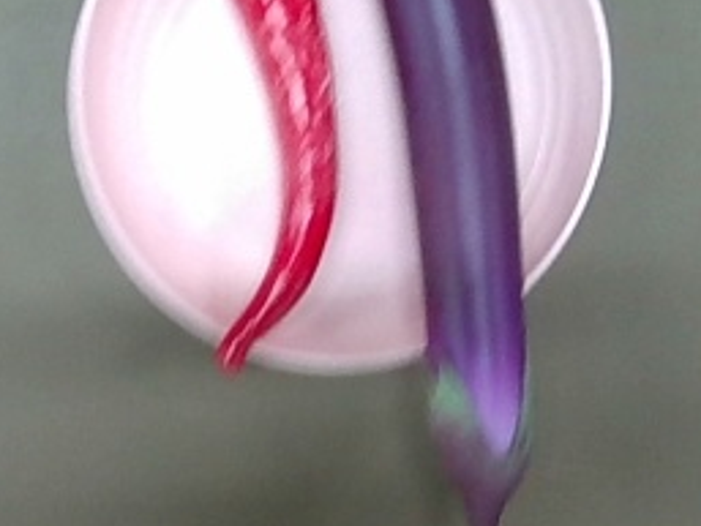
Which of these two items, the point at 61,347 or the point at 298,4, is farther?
the point at 61,347

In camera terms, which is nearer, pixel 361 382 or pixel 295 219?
pixel 295 219

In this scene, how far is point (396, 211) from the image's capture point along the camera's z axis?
1.385ft

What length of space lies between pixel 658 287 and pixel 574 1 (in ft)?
0.39

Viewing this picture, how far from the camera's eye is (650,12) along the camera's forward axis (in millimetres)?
427

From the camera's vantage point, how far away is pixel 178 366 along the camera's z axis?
0.42 metres

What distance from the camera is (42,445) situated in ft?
1.38

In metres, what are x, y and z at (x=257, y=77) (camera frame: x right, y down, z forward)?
(-0.036, -0.069, 0.411)

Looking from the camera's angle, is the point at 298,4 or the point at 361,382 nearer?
the point at 298,4

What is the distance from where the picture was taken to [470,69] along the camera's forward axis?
382 millimetres

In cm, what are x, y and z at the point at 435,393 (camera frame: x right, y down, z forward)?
(3.1, 4.9, 39.3)

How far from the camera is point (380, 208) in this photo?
0.42 m

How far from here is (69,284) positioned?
16.41 inches

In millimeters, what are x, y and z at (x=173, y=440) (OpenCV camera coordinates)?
(-73, 73, 427)

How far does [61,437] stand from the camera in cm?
42.2

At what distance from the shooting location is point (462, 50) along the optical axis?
381mm

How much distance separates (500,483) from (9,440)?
198mm

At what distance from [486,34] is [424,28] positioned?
0.02 meters

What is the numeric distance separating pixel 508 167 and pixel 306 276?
83 mm

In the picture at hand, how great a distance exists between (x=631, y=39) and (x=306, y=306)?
0.16 meters

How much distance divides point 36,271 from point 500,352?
184 mm
